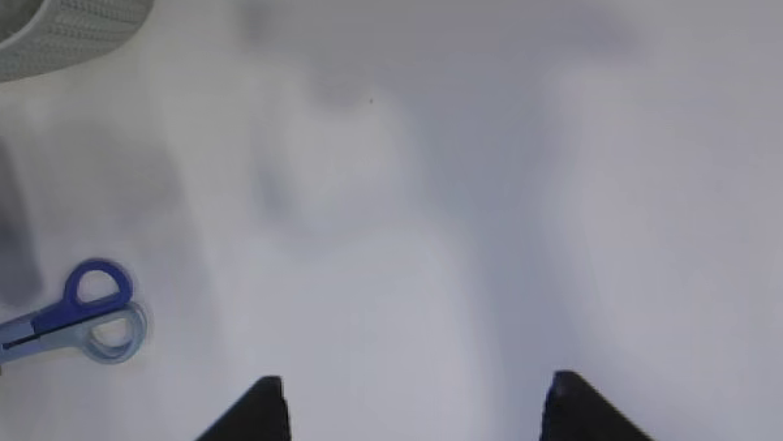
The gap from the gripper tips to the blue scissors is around 0.268 m.
